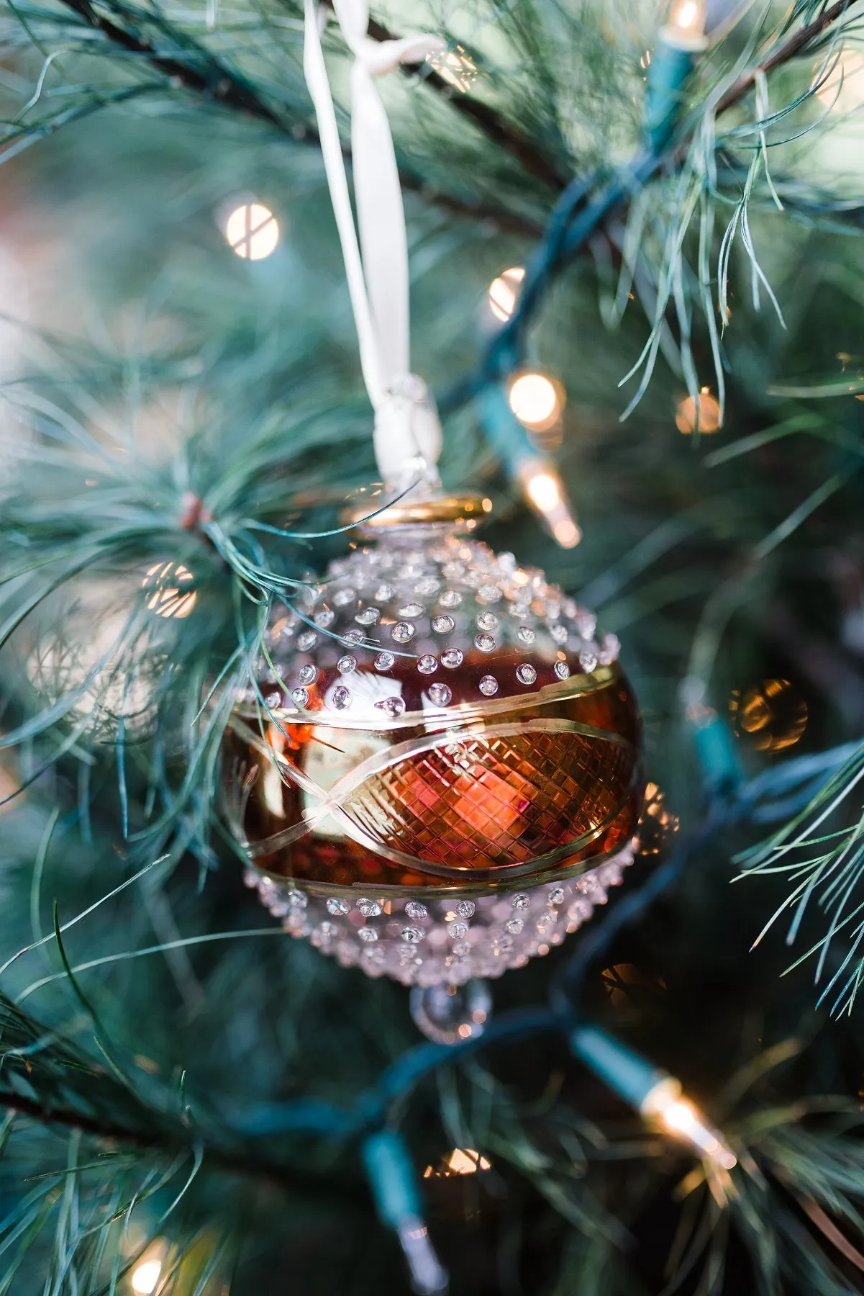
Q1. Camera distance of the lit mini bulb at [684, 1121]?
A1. Approx. 20.3 centimetres.

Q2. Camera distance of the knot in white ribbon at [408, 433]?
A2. Approx. 18.1 centimetres.

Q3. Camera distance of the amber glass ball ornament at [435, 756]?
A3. Approx. 15.6 centimetres.

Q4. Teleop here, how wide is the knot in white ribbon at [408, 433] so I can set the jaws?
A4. Approx. 1.0 centimetres.

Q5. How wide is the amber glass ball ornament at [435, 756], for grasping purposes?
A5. Approx. 6.8 centimetres.

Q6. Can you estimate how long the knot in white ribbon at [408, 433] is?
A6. Approx. 1.8 centimetres.

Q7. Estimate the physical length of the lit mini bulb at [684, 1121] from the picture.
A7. Approx. 2.0 centimetres.

